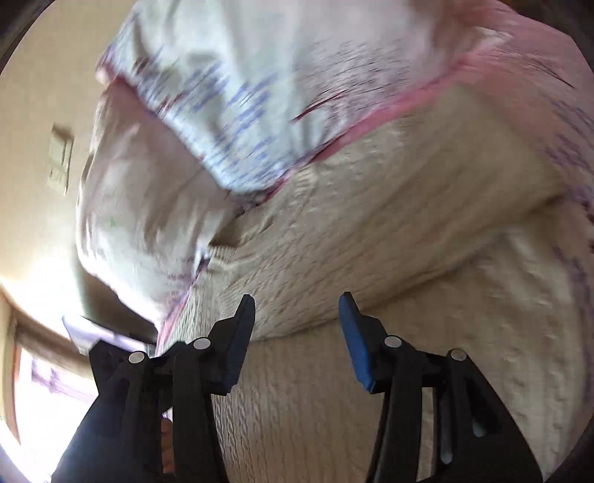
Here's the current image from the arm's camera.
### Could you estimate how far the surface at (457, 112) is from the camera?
About 13.9 cm

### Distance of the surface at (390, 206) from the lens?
About 16.2 cm

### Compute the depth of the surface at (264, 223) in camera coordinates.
About 29.3 cm

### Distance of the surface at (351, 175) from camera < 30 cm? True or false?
True

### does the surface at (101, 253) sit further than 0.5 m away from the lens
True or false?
False

